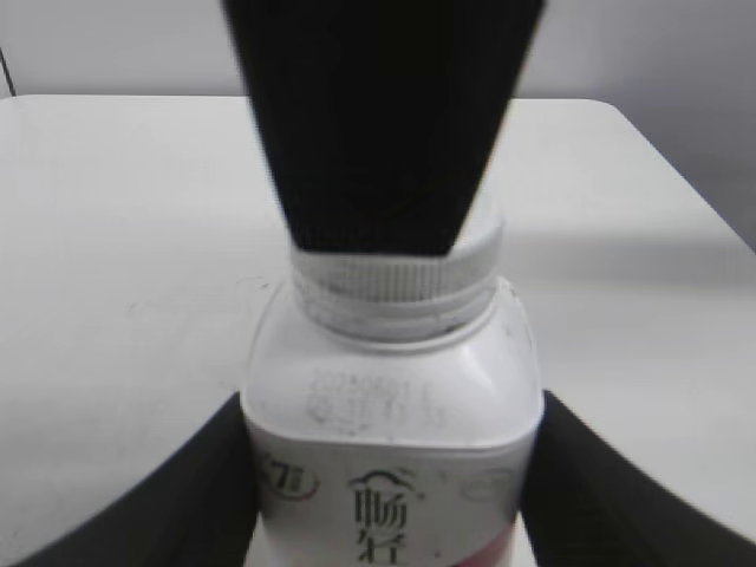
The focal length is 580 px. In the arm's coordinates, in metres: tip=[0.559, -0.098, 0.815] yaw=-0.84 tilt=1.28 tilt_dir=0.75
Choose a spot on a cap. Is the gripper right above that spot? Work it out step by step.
Cap: at (395, 289)
Going straight down, the gripper lands at: (391, 435)
Gap right in the picture ≈ 0.001 m
Gap up in the picture ≈ -0.001 m
Picture right, in the arm's axes = (cos(yaw), sin(yaw)) = (cos(-0.84), sin(-0.84)) = (0.667, -0.745)
Picture up, in the arm's axes = (-sin(yaw), cos(yaw)) = (0.745, 0.667)
Move = gap right × picture right + gap up × picture up = 0.001 × (0.667, -0.745) + (-0.001) × (0.745, 0.667) = (0.000, -0.001) m
New position = tip + move = (0.559, -0.098) + (0.000, -0.001) = (0.559, -0.099) m
Length of the move = √(0.000² + (-0.001)²) = 0.001 m
Lined up (within 0.02 m)? 0.001 < 0.02, so yes
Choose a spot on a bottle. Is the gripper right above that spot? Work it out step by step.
Bottle: at (390, 437)
Going straight down, the gripper lands at: (391, 435)
Gap right in the picture ≈ 0.001 m
Gap up in the picture ≈ -0.014 m
Picture right, in the arm's axes = (cos(yaw), sin(yaw)) = (cos(-0.84), sin(-0.84)) = (0.667, -0.745)
Picture up, in the arm's axes = (-sin(yaw), cos(yaw)) = (0.745, 0.667)
Move = gap right × picture right + gap up × picture up = 0.001 × (0.667, -0.745) + (-0.014) × (0.745, 0.667) = (-0.010, -0.010) m
New position = tip + move = (0.559, -0.098) + (-0.010, -0.010) = (0.549, -0.108) m
Length of the move = √((-0.010)² + (-0.010)²) = 0.014 m
Lined up (within 0.02 m)? 0.014 < 0.02, so yes
